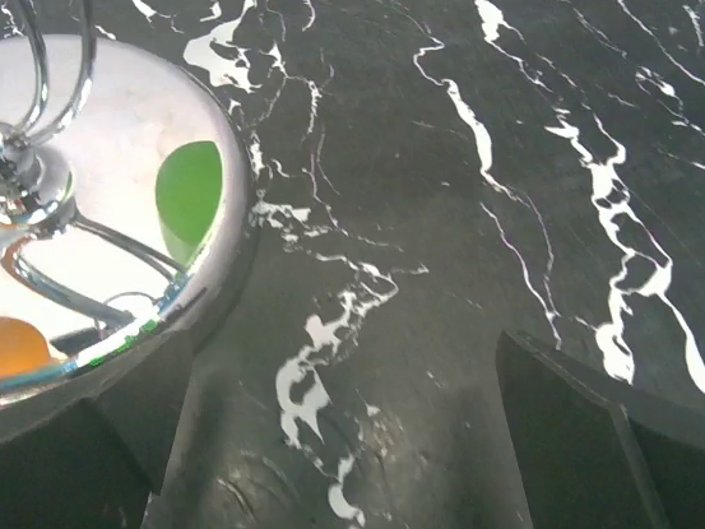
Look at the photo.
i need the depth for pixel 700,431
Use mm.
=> Looks like 71 mm.
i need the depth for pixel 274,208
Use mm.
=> Looks like 203 mm.
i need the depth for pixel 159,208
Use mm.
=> Looks like 178 mm.
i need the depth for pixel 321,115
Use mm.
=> Looks like 225 mm.
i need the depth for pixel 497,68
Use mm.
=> Looks like 243 mm.
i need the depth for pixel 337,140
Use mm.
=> Looks like 219 mm.
